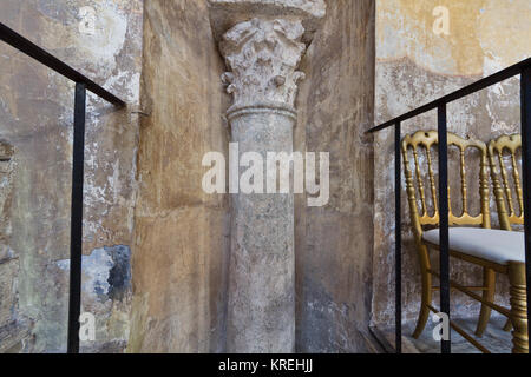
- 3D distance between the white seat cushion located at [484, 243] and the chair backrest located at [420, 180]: 349 millimeters
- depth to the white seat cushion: 954 millimeters
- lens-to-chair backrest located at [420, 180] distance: 1211 millimeters
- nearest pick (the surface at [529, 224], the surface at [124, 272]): The surface at [529, 224]
